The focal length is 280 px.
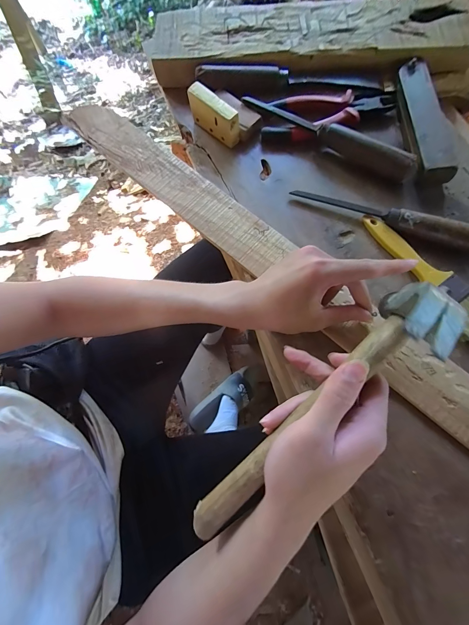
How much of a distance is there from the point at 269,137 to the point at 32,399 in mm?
487

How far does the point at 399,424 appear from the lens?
0.287m

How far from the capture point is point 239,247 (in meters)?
0.345

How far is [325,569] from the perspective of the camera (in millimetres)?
858

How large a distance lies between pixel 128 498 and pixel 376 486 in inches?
14.63

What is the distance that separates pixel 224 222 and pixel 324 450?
10.76 inches

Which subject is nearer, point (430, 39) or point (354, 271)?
point (354, 271)

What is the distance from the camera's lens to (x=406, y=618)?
24.1 cm

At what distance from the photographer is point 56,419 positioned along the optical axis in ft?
1.255

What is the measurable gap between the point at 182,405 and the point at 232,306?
0.784 meters

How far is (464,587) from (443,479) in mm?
81

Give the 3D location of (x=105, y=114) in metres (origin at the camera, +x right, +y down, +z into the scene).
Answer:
(-0.184, -0.284, 0.408)

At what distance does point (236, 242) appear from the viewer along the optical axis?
347 mm

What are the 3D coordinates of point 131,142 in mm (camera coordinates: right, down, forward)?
(-145, -240, 400)

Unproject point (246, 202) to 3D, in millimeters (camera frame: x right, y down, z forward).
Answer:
(16, -145, 375)

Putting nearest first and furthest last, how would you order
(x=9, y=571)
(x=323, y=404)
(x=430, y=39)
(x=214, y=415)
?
(x=323, y=404) → (x=9, y=571) → (x=430, y=39) → (x=214, y=415)

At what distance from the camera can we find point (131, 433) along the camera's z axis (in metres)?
0.502

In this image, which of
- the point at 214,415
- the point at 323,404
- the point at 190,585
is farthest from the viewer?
the point at 214,415

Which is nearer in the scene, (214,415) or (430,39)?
(430,39)

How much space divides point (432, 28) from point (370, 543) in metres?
0.640

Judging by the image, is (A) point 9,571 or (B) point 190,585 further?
(B) point 190,585

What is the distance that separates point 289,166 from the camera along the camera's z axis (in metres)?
0.387

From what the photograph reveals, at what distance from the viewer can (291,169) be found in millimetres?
385
